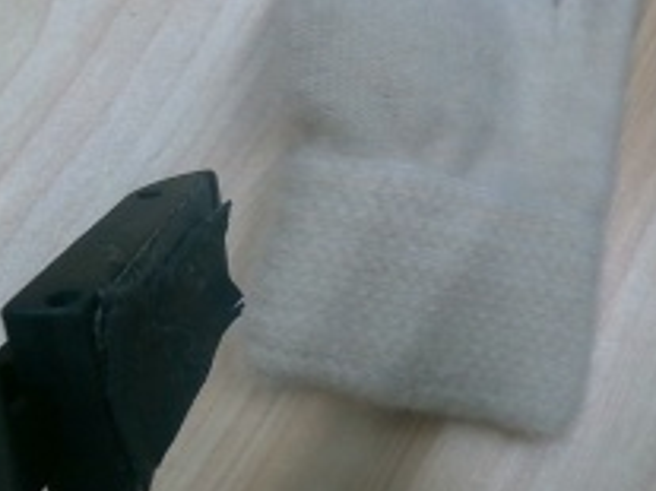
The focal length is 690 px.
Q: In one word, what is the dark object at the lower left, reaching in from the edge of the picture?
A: Gripper
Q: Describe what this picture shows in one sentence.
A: A slightly blurry close-up shows a black gripper finger with a ragged edge beside a pale knitted item with a thick cuff, lying on a light wood-grain surface.
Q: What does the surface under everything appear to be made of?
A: Light-coloured wood
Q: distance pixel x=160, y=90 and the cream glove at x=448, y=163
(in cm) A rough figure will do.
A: About 7 cm
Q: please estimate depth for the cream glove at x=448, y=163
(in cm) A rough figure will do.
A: About 16 cm
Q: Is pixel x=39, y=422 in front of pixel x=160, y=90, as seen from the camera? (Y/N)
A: Y
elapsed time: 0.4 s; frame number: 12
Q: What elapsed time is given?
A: 0.4 s
